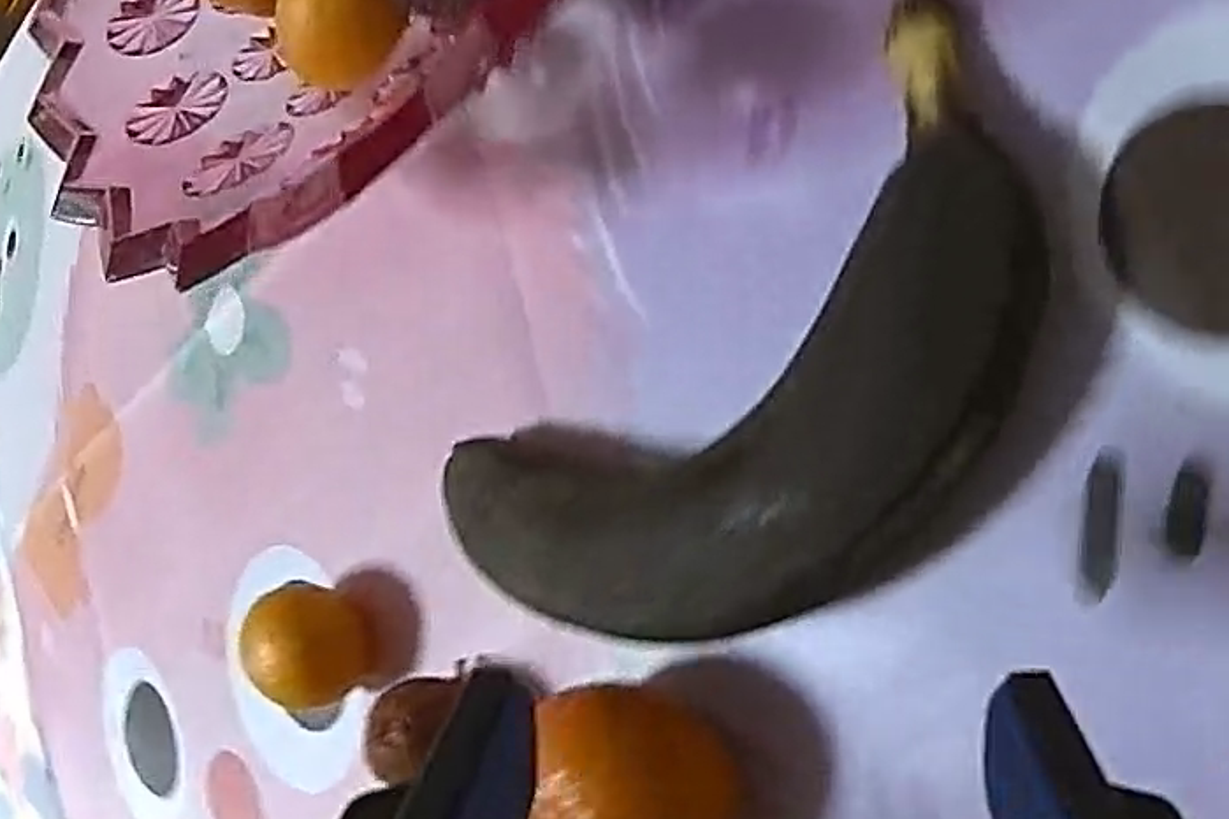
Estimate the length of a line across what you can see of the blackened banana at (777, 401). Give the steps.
True size ≈ 11.0 cm
Opposite edges: (566, 624), (1014, 154)
Apparent size = √((1014 − 566)² + (624 − 154)²) = 649 px
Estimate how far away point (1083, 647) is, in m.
0.165
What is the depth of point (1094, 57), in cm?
16.8
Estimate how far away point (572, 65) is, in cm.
22.7
